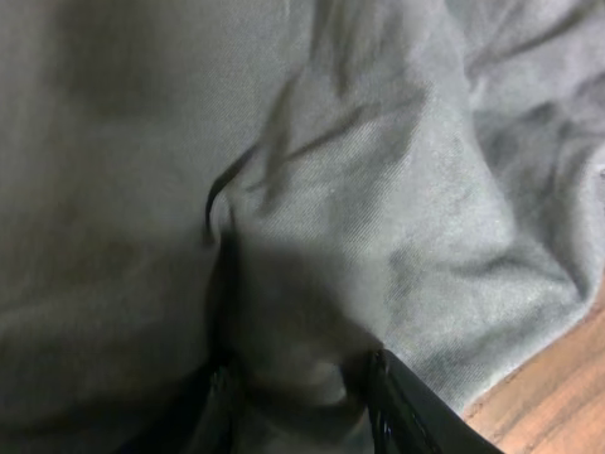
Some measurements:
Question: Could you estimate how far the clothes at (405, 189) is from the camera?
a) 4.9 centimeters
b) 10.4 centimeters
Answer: b

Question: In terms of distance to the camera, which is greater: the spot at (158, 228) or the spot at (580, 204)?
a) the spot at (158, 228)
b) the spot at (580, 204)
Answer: b

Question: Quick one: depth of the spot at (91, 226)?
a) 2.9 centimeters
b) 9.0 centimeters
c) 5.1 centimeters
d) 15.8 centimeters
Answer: b

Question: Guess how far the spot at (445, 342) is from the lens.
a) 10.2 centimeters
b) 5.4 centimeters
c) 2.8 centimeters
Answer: a

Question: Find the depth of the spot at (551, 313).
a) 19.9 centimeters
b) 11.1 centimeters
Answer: b

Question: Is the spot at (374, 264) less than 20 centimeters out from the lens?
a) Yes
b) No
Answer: a

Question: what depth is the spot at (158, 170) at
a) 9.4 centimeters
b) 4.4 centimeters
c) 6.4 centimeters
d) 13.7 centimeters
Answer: a

